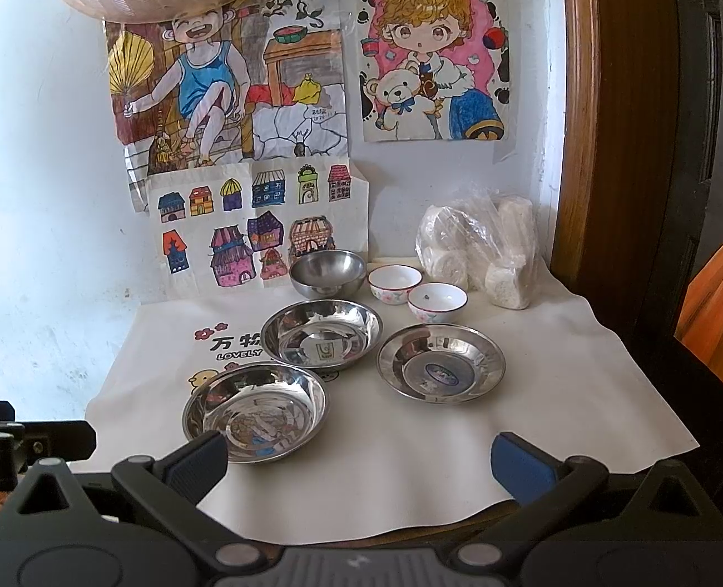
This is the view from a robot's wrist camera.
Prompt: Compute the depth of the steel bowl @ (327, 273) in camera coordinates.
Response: 0.693 m

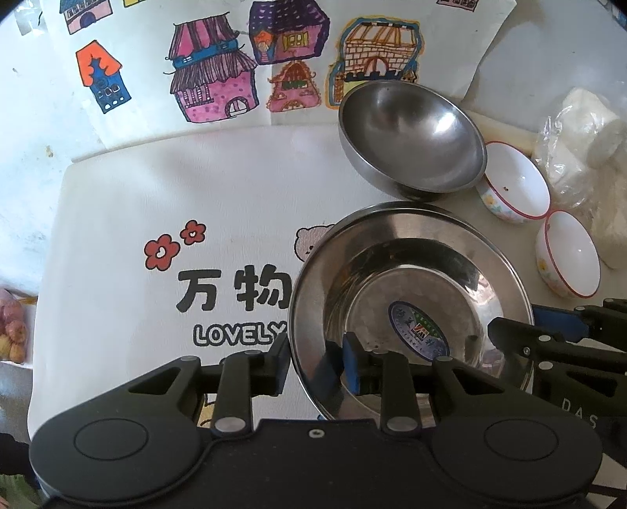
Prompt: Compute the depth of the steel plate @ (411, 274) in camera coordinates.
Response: 0.184 m

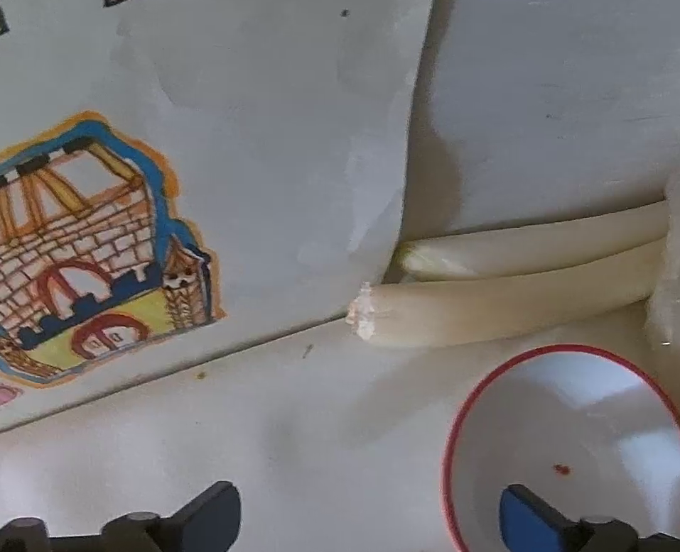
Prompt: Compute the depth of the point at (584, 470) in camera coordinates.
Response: 0.171 m

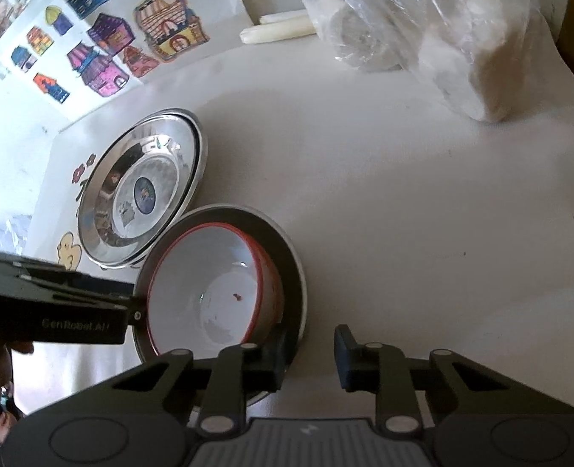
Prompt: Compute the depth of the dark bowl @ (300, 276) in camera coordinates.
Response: 0.141 m

